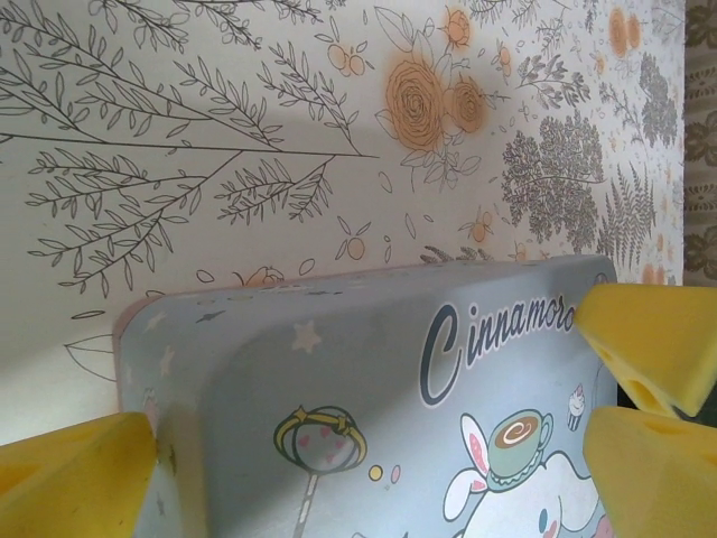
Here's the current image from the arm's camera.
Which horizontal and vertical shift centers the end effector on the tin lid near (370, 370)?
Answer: left: 0.0cm, up: 1.5cm
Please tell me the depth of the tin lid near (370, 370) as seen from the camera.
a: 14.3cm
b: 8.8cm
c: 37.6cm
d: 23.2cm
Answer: b
